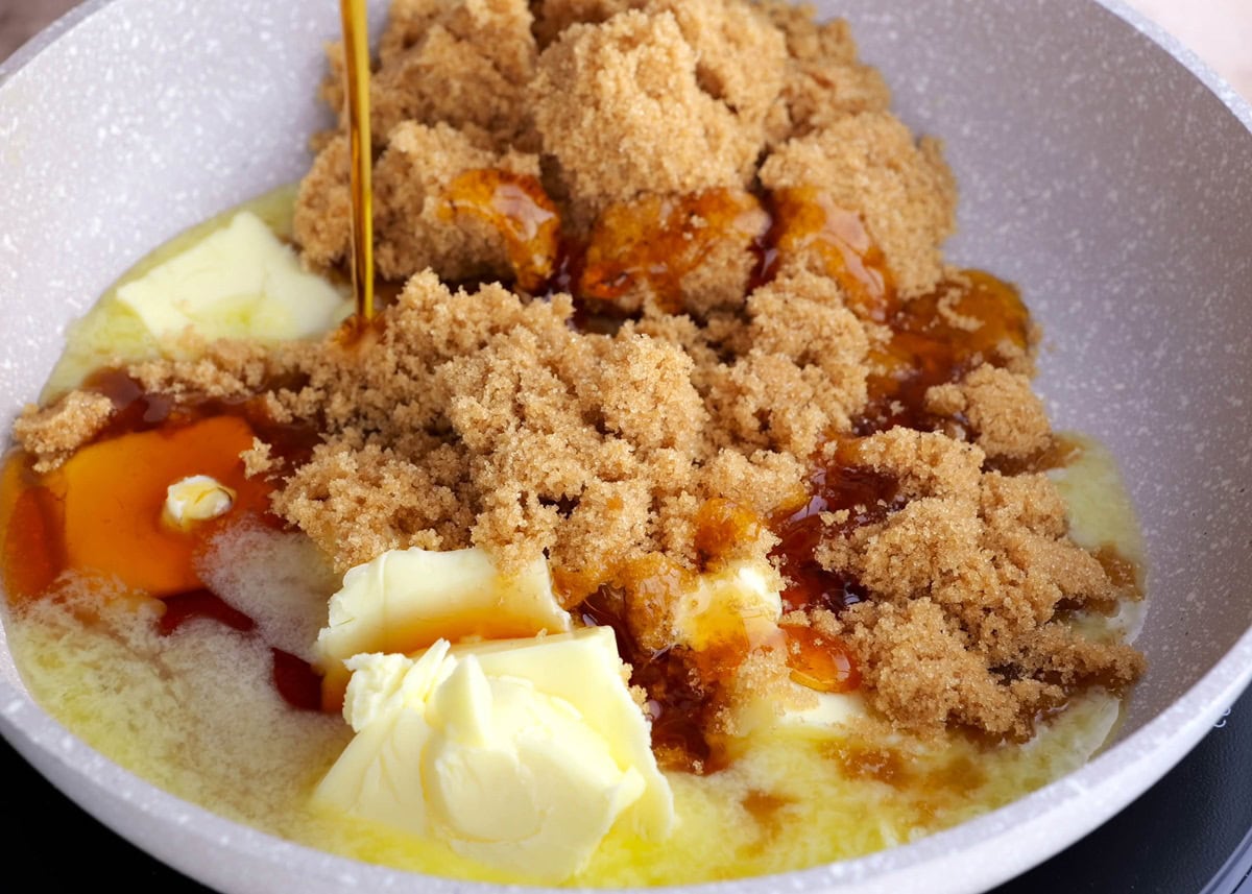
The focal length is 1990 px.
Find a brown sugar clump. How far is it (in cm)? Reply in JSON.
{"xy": [968, 594], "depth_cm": 32.9}
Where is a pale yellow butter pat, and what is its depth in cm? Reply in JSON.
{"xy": [502, 750], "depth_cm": 29.5}
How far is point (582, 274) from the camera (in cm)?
38.6
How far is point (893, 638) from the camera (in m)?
0.324
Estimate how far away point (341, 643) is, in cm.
32.1
